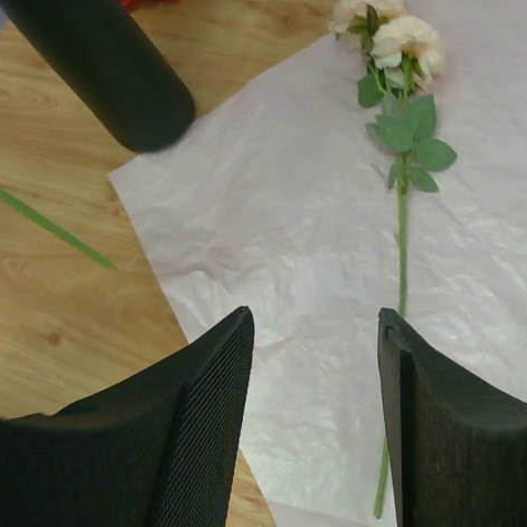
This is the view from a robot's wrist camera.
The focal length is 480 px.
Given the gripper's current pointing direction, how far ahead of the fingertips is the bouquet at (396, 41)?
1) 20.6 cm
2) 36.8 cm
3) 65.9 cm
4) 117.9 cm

2) 36.8 cm

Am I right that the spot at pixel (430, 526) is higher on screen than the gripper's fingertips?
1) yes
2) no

2) no

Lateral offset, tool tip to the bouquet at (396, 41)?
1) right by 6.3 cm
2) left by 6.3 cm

1) right by 6.3 cm

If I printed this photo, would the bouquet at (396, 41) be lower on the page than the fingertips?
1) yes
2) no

2) no

